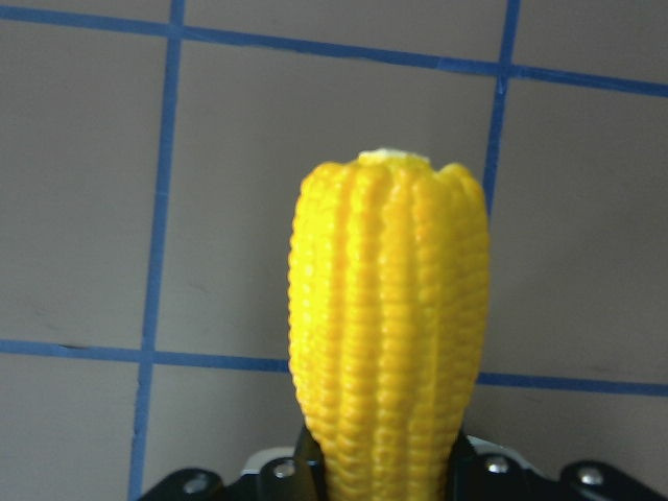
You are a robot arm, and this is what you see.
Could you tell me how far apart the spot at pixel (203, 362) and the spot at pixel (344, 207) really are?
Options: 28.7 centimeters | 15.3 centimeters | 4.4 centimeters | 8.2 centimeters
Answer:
28.7 centimeters
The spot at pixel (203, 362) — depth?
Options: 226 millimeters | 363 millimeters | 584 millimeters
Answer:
363 millimeters
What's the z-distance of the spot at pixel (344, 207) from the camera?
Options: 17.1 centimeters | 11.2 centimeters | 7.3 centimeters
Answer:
11.2 centimeters
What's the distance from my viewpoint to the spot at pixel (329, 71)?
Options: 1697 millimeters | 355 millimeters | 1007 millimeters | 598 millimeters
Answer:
355 millimeters
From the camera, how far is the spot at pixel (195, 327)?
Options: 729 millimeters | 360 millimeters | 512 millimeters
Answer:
360 millimeters
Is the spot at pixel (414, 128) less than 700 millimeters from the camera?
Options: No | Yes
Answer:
Yes
